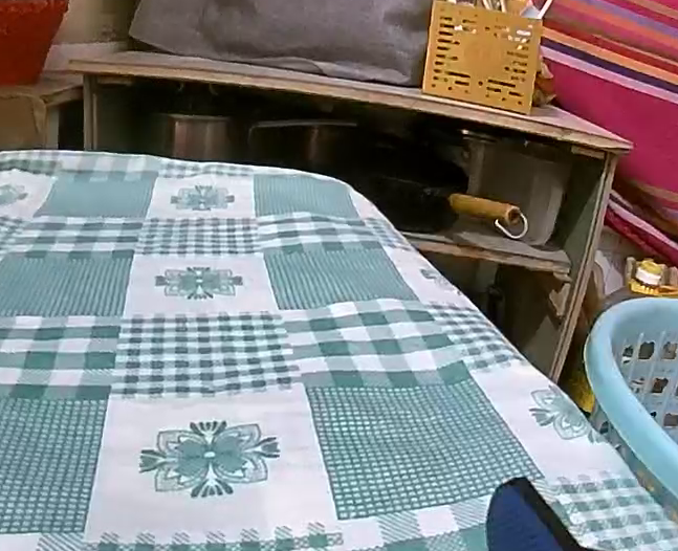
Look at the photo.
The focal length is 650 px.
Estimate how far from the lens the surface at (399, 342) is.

I'd estimate 12.4 in.

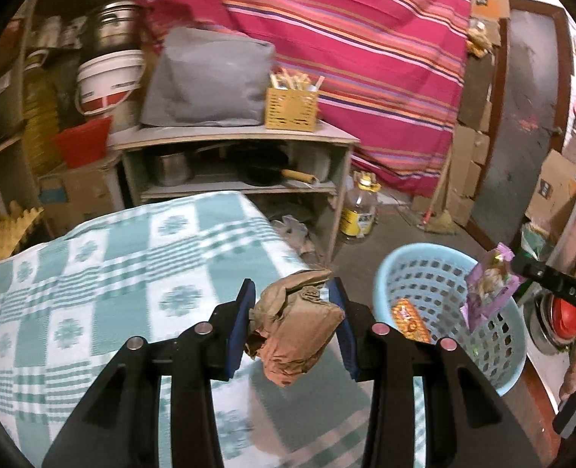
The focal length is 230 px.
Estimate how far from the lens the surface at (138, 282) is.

I'd estimate 9.5 in.

